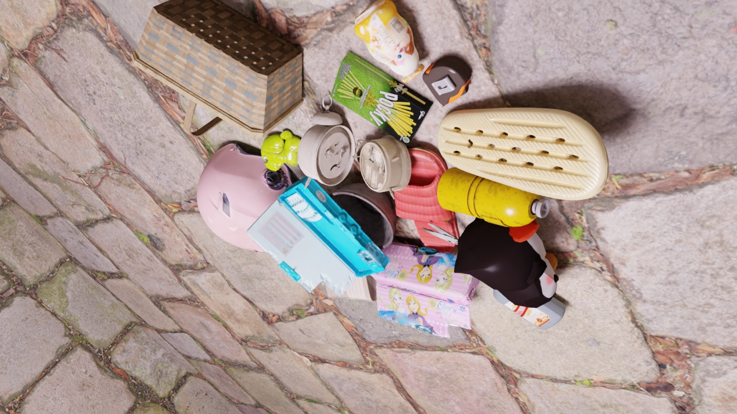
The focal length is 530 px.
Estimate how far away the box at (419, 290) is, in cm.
97.9
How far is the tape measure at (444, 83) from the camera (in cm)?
72.1
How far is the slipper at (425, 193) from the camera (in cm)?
91.4
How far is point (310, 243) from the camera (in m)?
0.952
